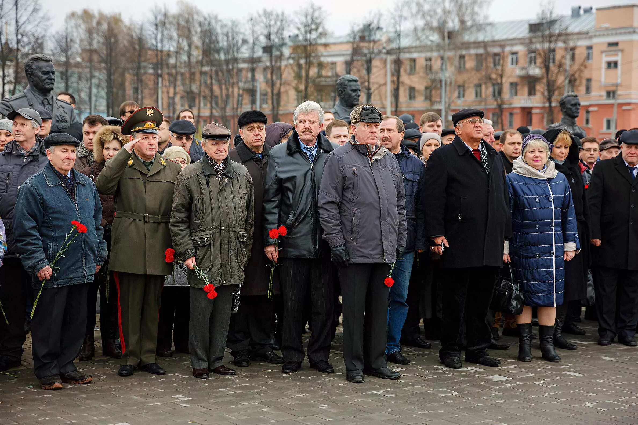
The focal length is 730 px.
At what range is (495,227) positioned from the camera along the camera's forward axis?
688 centimetres

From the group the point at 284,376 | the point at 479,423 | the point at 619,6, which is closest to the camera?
the point at 479,423

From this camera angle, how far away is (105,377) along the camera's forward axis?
632 centimetres

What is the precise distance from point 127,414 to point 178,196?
1.95 meters

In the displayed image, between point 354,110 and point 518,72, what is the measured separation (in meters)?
63.6

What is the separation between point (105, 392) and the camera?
5848 mm

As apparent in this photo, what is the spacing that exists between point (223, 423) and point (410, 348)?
3.13m

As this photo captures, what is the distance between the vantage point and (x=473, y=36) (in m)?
53.1

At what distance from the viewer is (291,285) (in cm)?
675

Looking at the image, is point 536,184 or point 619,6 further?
point 619,6

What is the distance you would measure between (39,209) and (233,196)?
5.35 ft

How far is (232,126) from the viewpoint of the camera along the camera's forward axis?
204 ft

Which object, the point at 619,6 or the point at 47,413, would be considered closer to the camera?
the point at 47,413

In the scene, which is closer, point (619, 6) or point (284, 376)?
point (284, 376)

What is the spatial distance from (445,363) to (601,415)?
179 cm

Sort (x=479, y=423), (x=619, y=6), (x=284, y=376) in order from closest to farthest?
1. (x=479, y=423)
2. (x=284, y=376)
3. (x=619, y=6)

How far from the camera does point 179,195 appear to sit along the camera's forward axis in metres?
6.34

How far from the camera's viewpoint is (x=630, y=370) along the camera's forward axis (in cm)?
686

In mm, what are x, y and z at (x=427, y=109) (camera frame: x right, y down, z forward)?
(9471, -8956, 63250)

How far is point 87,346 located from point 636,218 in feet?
20.2

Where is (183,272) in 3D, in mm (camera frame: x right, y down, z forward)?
(-1312, 582, 7039)

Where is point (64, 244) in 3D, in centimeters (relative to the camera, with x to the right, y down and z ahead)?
(-213, 27, 607)

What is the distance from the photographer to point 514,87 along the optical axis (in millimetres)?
67750
